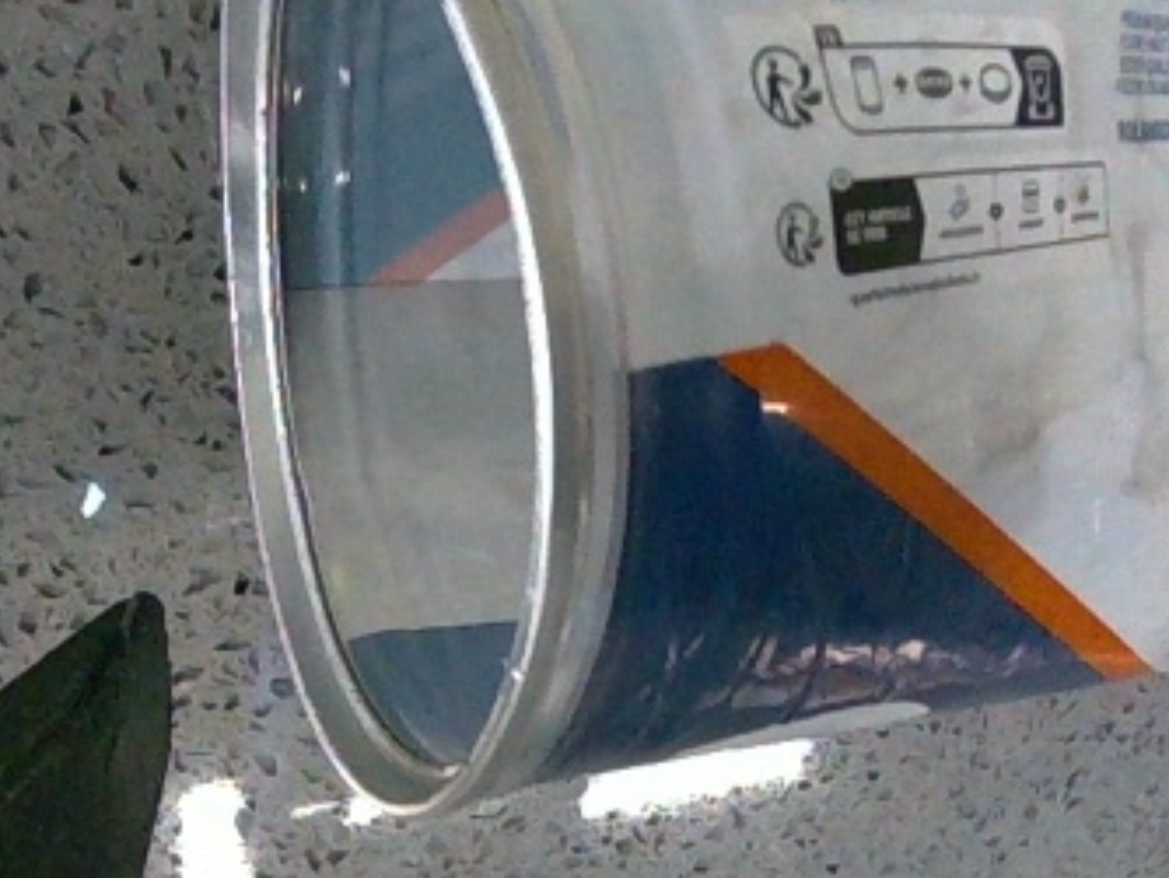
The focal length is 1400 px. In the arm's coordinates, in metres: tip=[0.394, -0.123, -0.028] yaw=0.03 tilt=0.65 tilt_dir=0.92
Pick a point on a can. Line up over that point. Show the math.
Can: pixel (806, 236)
Spot straight below the gripper: (723, 657)
Error right in the image ≈ 0.005 m
Error up in the image ≈ 0.031 m
Image right, in the arm's axes = (cos(yaw), sin(yaw)) = (cos(0.03), sin(0.03)) = (1.000, 0.030)
Image up, in the arm's axes = (-sin(yaw), cos(yaw)) = (-0.030, 1.000)
Move = error right × image right + error up × image up = 0.005 × (1.000, 0.030) + 0.031 × (-0.030, 1.000) = (0.004, 0.031) m
Target = tip + move = (0.394, -0.123) + (0.004, 0.031) = (0.398, -0.092) m
Distance to move = √(0.004² + 0.031²) = 0.031 m
Already lined up (within 0.02 m)? 0.031 ≥ 0.02, so no
